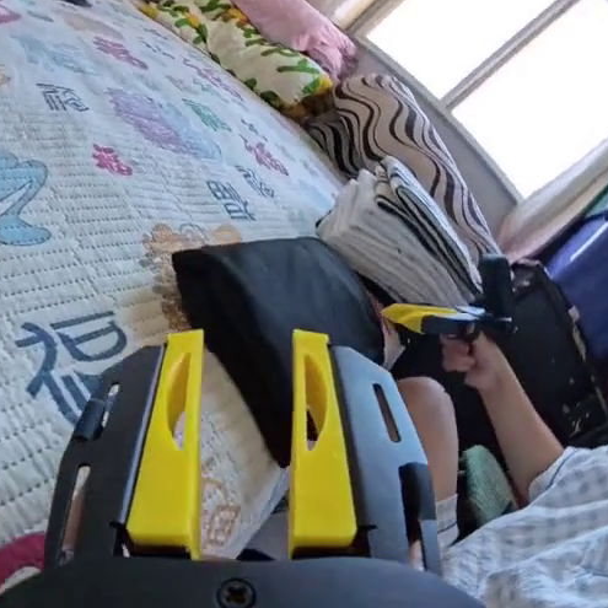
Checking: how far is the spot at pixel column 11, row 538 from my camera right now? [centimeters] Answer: I'd say 8.7cm.
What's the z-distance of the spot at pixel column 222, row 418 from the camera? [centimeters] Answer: Estimated at 22.8cm.
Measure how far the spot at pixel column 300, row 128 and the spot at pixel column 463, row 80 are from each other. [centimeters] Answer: About 108.4cm apart.
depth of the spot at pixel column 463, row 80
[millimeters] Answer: It's 1624mm away.
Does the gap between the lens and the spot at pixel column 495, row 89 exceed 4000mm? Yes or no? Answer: no
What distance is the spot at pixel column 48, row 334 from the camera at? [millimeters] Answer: The depth is 160mm.
